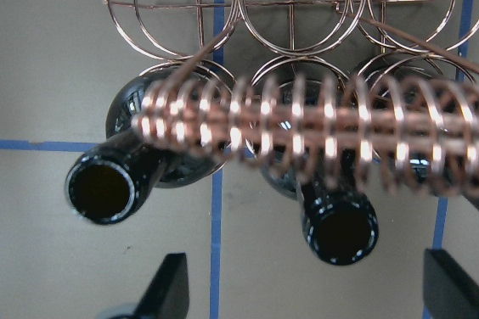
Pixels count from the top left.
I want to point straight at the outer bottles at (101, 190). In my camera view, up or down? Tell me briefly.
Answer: Shift up, then it points at the outer bottles at (101, 190).
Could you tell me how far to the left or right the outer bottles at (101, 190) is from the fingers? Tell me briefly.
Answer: 7.2 cm to the left, roughly.
